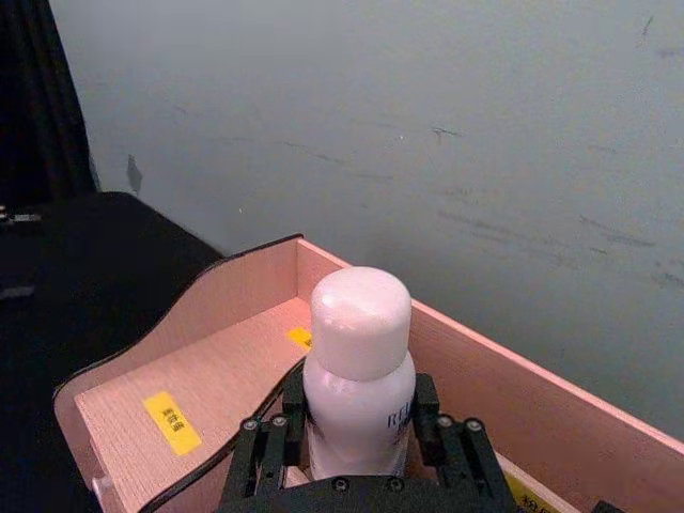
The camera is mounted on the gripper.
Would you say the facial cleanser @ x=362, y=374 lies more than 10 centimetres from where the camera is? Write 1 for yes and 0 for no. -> 1
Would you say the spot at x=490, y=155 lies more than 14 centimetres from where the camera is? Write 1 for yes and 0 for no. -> 1
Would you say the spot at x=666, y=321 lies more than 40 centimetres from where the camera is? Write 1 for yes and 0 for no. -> 0
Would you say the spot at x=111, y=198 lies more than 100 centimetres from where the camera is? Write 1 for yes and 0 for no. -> 0
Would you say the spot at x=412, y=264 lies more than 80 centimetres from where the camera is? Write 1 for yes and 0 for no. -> 0
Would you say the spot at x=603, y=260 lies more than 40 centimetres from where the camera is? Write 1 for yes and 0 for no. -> 0
